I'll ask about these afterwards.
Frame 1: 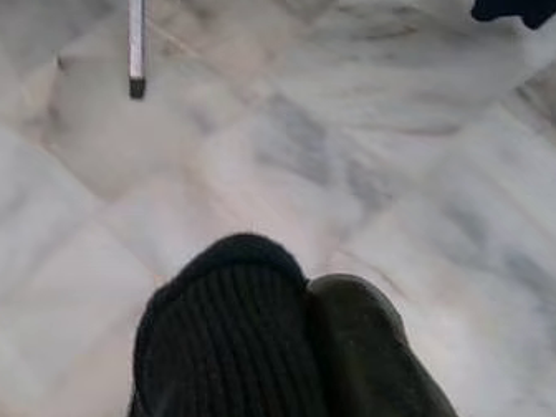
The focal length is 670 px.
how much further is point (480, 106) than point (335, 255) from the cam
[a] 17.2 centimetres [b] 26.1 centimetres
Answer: a
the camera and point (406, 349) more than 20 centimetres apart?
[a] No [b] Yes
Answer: a
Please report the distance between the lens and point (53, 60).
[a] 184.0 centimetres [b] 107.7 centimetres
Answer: b
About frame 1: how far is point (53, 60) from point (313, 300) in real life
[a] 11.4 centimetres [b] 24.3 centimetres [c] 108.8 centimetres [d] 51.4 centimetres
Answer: c
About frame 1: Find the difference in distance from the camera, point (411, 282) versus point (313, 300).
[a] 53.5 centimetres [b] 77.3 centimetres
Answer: b
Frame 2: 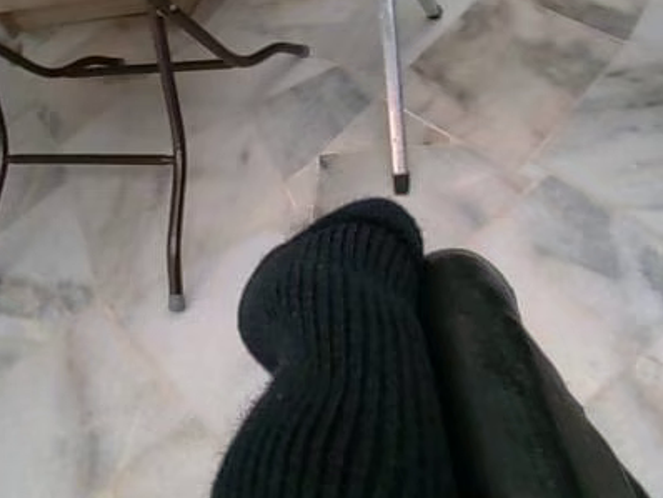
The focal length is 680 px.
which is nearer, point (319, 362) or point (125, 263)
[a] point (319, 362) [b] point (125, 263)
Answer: a
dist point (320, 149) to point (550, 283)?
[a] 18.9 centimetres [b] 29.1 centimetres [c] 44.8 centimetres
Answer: c
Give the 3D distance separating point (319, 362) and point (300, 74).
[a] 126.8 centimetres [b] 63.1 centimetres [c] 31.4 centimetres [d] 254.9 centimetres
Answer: a
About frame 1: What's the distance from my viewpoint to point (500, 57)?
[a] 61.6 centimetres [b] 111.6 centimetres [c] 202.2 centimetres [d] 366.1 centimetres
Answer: b
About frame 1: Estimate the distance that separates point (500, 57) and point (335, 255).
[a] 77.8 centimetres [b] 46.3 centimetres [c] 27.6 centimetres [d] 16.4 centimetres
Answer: b
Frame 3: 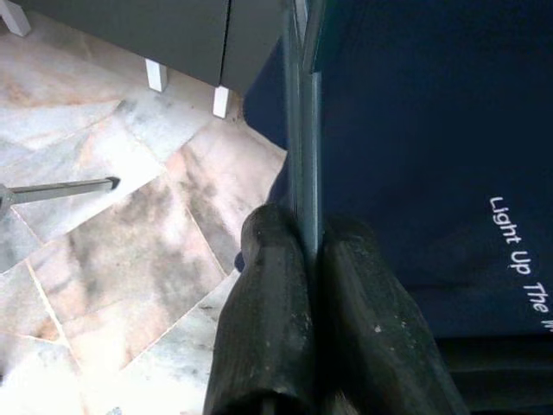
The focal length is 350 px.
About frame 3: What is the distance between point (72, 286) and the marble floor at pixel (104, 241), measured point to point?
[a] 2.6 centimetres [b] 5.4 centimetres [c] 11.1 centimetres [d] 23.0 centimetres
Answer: c
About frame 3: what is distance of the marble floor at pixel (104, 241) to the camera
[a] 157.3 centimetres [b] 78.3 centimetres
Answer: b
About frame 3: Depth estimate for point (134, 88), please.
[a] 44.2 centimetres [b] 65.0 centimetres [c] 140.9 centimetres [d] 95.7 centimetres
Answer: d
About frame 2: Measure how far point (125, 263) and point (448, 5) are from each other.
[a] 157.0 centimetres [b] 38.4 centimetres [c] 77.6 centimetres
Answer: c
